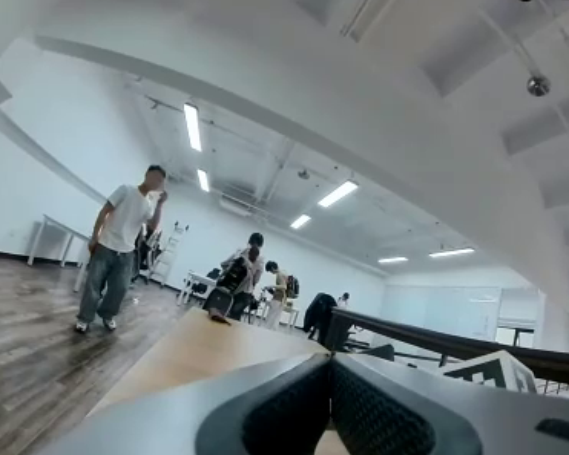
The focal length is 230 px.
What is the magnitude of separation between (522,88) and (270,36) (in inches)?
109.20

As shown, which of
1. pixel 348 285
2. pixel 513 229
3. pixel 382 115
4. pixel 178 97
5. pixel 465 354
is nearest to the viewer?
pixel 465 354

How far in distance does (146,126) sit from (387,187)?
4.974 m

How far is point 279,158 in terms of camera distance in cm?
468.2

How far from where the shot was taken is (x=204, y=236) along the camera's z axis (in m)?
6.233

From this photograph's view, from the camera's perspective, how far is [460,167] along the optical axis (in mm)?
2091

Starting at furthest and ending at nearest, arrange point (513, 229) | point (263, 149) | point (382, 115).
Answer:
point (263, 149) > point (513, 229) > point (382, 115)

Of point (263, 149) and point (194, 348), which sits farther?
point (263, 149)

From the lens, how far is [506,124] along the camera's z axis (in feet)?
6.828

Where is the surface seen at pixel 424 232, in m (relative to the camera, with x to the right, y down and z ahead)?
(3.396, 0.082, 5.010)

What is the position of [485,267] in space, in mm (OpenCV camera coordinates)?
(4861, 942, 4295)

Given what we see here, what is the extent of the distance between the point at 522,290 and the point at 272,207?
6.731 metres

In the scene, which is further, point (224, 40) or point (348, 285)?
point (348, 285)

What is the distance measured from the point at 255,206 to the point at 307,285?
249.9 cm

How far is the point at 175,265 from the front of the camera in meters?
6.024

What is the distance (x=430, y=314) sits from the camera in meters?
4.845

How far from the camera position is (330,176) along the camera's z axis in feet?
15.491

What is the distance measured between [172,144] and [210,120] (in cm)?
178.3

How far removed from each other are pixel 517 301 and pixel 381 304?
11.772 ft

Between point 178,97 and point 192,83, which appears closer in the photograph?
point 192,83

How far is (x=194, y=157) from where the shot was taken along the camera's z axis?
18.729 feet

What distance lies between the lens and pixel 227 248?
6.297 metres

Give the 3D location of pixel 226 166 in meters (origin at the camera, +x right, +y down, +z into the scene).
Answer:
(-1.459, -1.514, 5.750)
